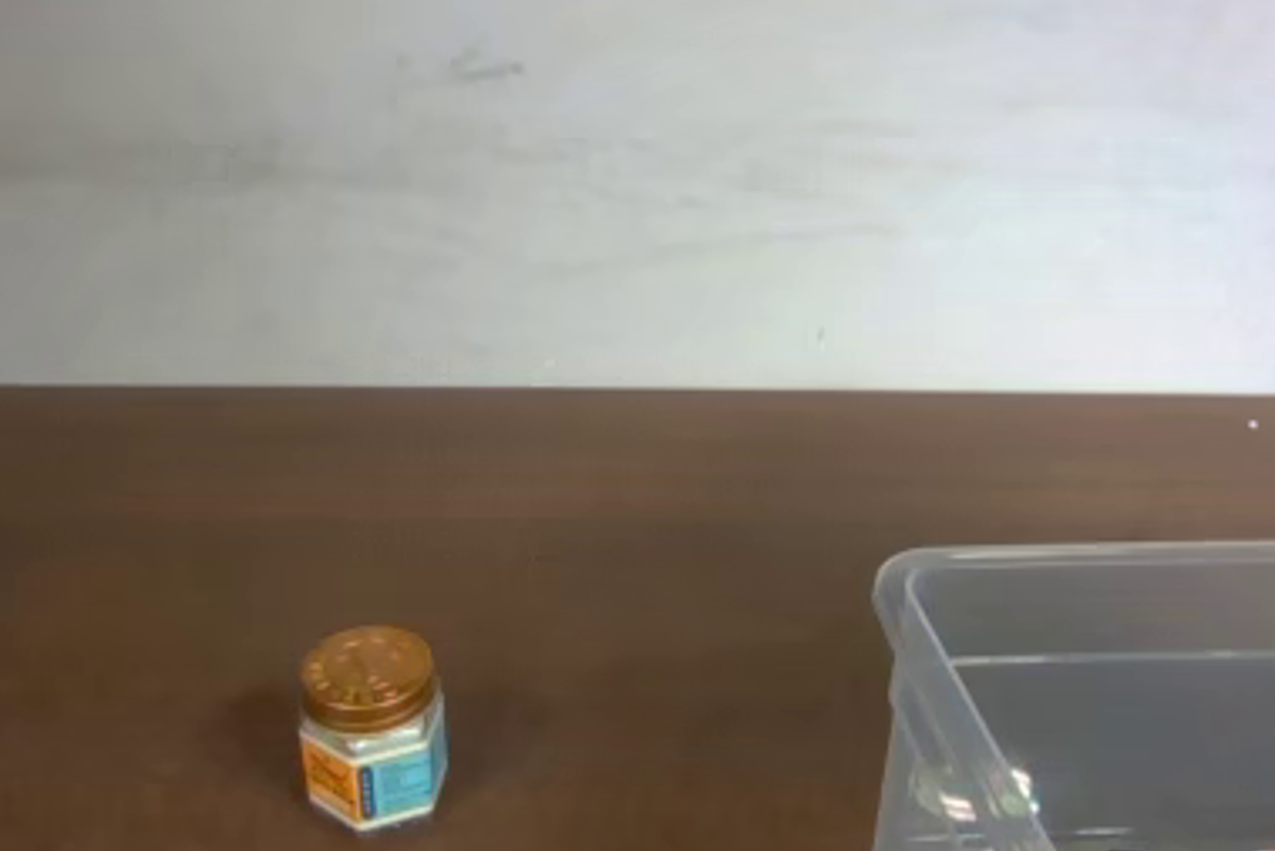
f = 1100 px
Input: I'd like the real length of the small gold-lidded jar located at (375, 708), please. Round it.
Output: 0.06m.
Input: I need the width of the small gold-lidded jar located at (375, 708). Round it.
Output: 0.04m.
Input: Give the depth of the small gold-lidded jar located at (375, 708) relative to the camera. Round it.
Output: 0.32m.
